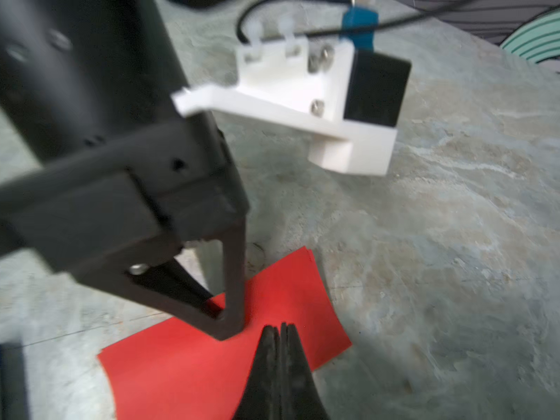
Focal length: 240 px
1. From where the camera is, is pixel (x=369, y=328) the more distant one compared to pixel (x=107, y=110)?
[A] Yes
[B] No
A
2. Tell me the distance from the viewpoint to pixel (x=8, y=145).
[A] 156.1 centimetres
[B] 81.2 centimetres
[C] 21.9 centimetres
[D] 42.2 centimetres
C
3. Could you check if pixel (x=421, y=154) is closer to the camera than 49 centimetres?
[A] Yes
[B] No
A
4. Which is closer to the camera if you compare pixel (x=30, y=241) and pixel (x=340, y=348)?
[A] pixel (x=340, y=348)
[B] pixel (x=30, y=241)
B
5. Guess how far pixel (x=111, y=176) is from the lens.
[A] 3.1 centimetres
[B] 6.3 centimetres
B
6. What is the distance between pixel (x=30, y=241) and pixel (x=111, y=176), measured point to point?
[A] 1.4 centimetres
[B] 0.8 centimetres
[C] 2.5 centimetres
C
